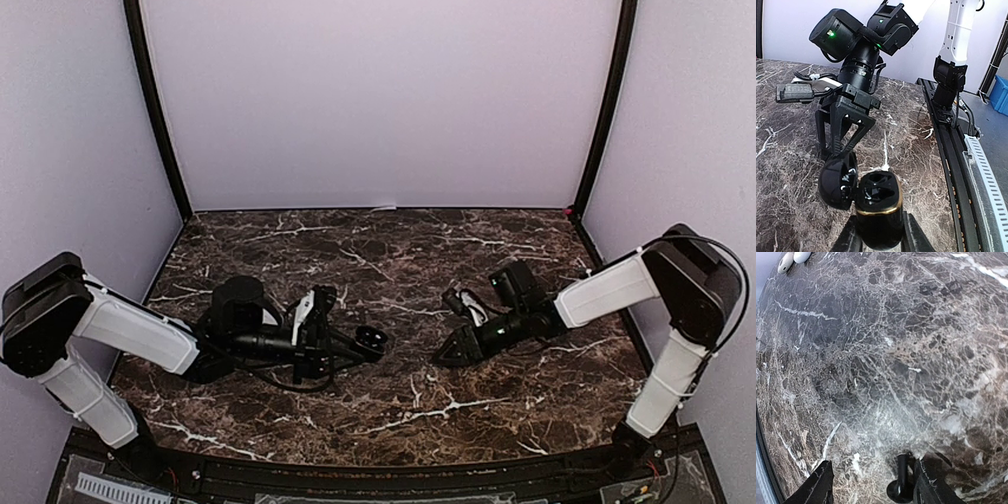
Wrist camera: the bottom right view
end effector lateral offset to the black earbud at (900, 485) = Right by 0.016 m
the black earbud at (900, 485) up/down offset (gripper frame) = Down by 0.010 m
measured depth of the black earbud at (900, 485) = 0.093 m
